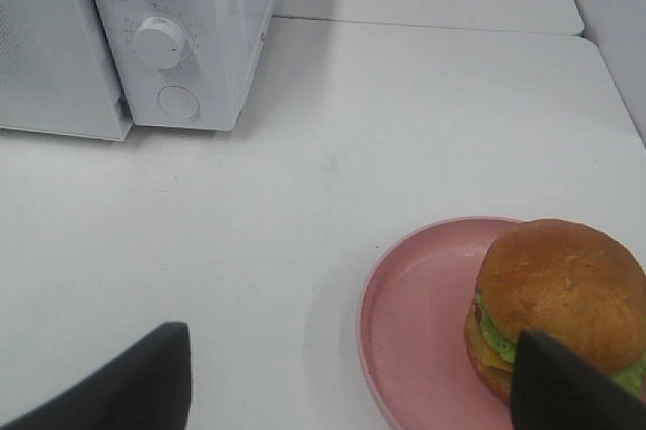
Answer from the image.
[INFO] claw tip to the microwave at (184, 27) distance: 15.3 in.
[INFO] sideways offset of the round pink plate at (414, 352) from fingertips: Right: 1.7 in.
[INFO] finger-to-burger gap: 8.7 in.
